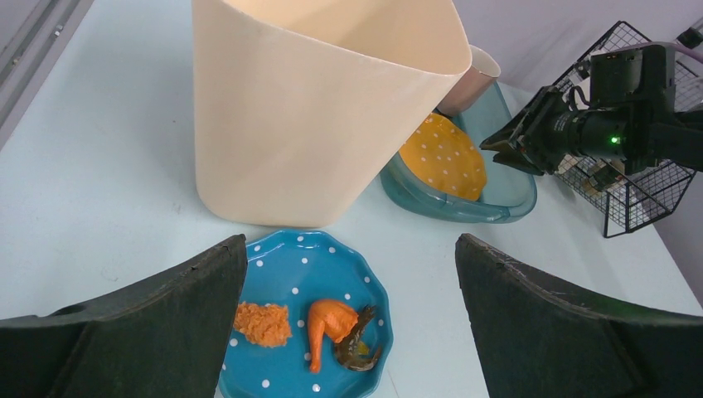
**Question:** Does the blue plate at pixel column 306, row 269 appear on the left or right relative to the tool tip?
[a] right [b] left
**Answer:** b

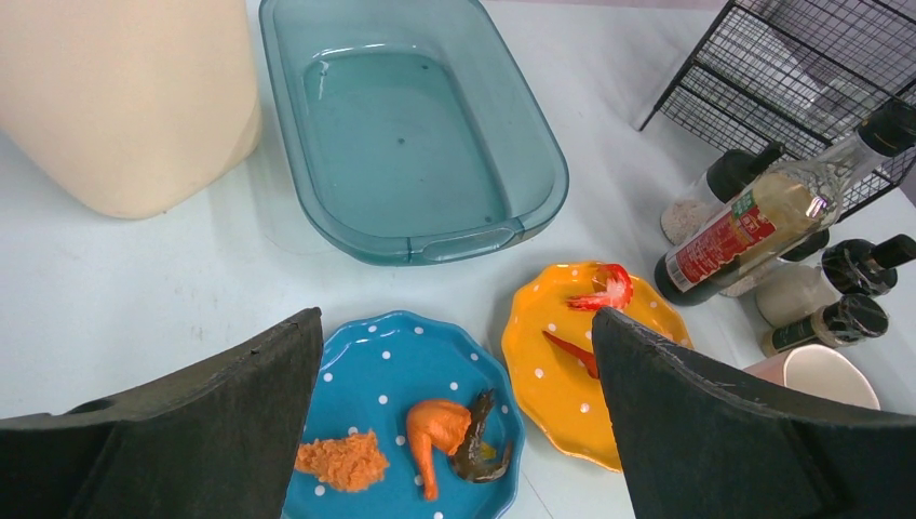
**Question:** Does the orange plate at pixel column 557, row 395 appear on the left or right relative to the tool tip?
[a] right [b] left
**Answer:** a

